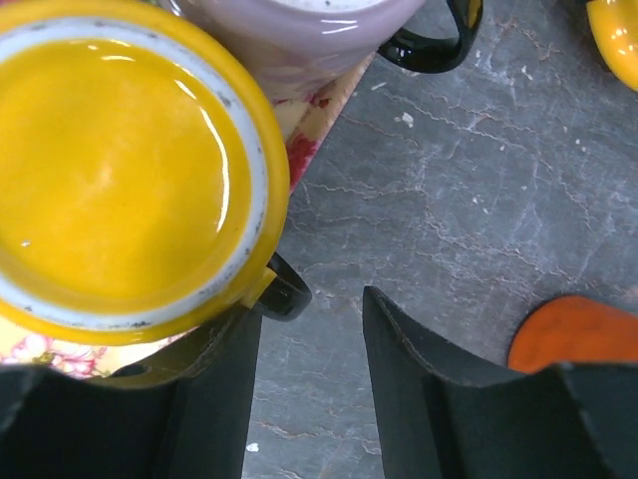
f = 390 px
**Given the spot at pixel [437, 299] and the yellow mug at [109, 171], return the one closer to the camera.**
Comparing how far the spot at pixel [437, 299] and the yellow mug at [109, 171] are from the camera, the nearer is the yellow mug at [109, 171].

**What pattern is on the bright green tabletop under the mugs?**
The surface isn't bright green; it is grey with pale, vein-like lines.

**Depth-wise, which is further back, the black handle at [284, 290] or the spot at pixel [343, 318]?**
In terms of distance to the camera, between the black handle at [284, 290] and the spot at pixel [343, 318] the larger belongs to the spot at pixel [343, 318].

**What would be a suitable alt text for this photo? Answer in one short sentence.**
Black gripper fingers reach toward a yellow mug beside a pale purple one on a grey veined surface.

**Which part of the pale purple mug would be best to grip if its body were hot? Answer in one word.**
Handle

